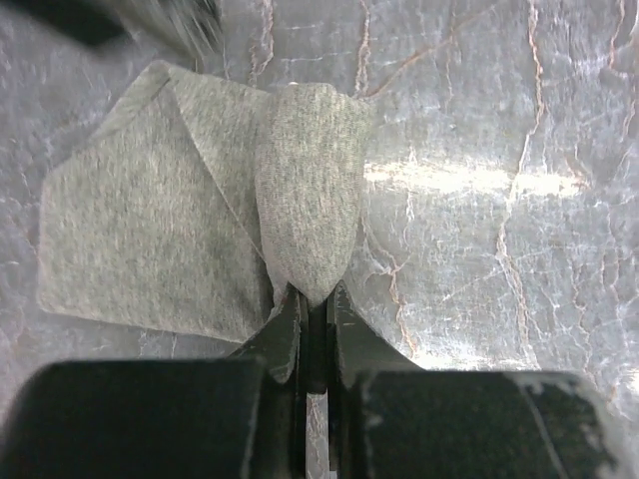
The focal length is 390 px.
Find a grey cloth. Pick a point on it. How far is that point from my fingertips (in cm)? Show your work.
Where the fingertips would meet: at (320, 290), depth ≈ 14.9 cm
Grey cloth: at (212, 195), depth ≈ 15.7 cm
Ahead = object depth - fingertip depth = 15.7 - 14.9 = 0.8 cm
Right of the fingertips ≈ -4.4 cm
Down from the fingertips ≈ -3.7 cm
Distance = sqrt(ahead^2 + right^2 + down^2) = sqrt(0.8^2 + (-4.4)^2 + (-3.7)^2) = 5.8 cm
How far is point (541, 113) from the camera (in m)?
0.155
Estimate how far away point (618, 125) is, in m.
0.154
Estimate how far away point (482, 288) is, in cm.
15.8
